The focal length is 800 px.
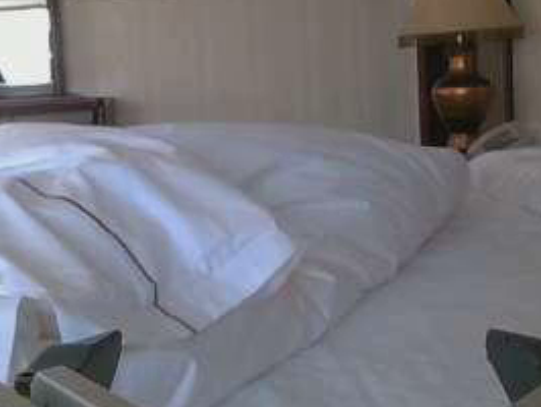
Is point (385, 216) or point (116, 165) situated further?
point (385, 216)

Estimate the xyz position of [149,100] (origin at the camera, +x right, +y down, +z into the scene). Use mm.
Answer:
(-609, -519, 4022)

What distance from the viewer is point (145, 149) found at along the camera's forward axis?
0.91 metres

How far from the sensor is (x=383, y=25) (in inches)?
161.28

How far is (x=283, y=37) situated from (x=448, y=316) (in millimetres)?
3137

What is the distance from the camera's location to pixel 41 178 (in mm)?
832

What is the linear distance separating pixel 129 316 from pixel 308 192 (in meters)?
0.52

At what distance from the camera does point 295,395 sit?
0.82 meters

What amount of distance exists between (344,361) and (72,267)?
1.252 ft

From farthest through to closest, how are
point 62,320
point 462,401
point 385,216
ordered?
point 385,216 > point 462,401 > point 62,320

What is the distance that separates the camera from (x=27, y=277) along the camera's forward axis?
0.62 m

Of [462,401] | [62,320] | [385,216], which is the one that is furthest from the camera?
[385,216]

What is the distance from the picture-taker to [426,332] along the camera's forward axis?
1016 millimetres

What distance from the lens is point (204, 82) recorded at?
158.99 inches

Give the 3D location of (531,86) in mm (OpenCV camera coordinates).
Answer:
(914, -411, 2800)

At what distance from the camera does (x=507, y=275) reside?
1270 millimetres

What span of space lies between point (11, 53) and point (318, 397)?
3460 millimetres

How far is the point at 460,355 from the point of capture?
930 mm

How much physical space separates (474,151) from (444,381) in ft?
6.05

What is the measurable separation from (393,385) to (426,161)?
2.142 ft

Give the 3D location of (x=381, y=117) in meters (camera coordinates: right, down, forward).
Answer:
(0.574, -0.450, 4.159)

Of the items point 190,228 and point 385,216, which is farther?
point 385,216
